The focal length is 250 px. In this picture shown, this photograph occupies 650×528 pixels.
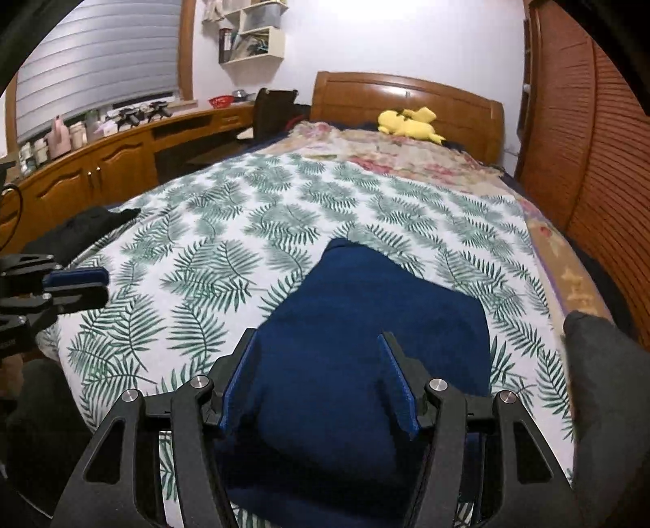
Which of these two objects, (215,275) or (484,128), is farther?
(484,128)

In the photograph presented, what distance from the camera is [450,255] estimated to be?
445mm

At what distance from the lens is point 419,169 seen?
100.0cm

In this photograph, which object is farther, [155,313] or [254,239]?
[254,239]

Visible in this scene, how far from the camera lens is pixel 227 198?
618 millimetres

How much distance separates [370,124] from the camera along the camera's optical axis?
1.473m

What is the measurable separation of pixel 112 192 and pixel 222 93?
4.940 feet

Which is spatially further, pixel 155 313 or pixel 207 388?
pixel 155 313

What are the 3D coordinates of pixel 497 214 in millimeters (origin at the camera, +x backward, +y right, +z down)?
(-612, 550, -169)

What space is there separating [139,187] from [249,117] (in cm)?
109.0

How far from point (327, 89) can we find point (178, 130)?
3.794ft

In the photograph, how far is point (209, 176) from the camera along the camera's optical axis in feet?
2.583

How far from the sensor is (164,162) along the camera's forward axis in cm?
119.3

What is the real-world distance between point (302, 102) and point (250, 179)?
1595 millimetres

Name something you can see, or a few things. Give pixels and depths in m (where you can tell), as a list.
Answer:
- headboard (406, 98): 1.405 m
- grey cloth (601, 366)

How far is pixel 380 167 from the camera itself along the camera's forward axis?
977 millimetres

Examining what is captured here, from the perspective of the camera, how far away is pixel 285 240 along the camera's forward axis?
470mm

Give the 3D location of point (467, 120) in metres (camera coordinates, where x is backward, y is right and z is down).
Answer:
(-1.306, 1.060, -1.061)
